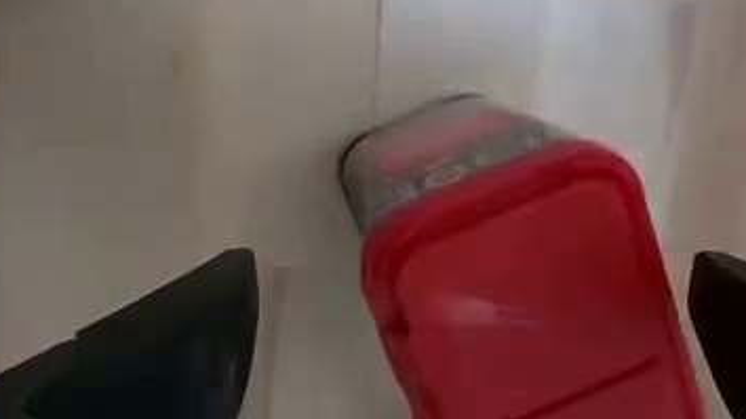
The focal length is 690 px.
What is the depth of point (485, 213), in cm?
10.7
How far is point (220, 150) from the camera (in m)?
0.180
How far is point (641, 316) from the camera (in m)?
0.113
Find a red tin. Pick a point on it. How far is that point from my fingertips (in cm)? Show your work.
Where the fingertips would meet: at (485, 280), depth ≈ 10.9 cm
Red tin: at (525, 329), depth ≈ 11.1 cm
Ahead = object depth − fingertip depth = 11.1 − 10.9 = 0.2 cm
Right of the fingertips ≈ 0.7 cm
Down from the fingertips ≈ 0.8 cm
Distance = √(ahead² + right² + down²) = √(0.2² + 0.7² + 0.8²) = 1.1 cm
